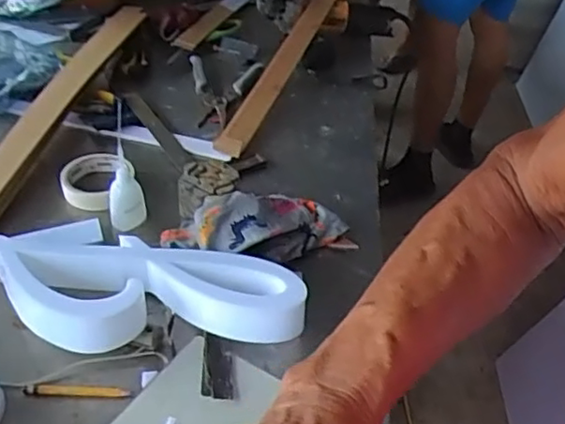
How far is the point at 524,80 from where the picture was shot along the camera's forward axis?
2.532m

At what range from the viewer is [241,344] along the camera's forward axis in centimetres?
62.3

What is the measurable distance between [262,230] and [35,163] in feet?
1.208

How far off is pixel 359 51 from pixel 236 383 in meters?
0.839

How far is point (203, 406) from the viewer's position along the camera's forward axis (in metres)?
0.579

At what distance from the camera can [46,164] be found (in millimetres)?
888

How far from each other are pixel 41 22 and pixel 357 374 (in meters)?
1.063

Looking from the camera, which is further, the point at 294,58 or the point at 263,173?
the point at 294,58

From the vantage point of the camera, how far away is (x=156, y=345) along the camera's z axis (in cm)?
62.7

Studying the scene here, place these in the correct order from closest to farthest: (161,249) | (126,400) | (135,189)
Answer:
1. (126,400)
2. (161,249)
3. (135,189)

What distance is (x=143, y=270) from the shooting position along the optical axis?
26.15 inches

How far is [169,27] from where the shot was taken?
3.737 feet

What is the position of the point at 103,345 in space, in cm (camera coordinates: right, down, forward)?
(-16.3, 12.2, 58.5)

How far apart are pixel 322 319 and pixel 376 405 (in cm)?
38.0

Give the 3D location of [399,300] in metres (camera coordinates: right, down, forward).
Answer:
(0.062, 0.047, 0.336)

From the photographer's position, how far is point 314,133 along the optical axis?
0.957 meters

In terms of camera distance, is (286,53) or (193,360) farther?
(286,53)

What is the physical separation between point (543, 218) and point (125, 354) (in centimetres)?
41.3

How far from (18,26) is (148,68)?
0.273m

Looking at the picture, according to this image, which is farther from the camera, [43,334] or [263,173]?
[263,173]

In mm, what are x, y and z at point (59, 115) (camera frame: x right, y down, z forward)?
(-327, -141, 943)

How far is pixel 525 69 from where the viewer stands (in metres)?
2.549

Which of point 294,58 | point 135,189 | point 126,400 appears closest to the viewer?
point 126,400
